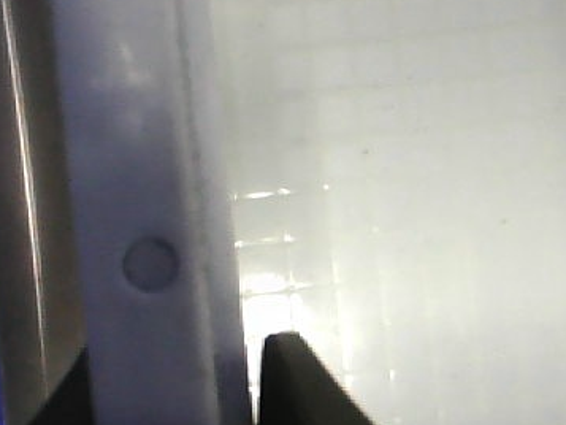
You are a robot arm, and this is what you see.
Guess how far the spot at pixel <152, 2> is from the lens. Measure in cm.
7.7
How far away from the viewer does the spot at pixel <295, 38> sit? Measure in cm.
29.1
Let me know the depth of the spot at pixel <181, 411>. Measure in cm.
8.4
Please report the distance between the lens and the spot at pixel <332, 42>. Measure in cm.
29.5
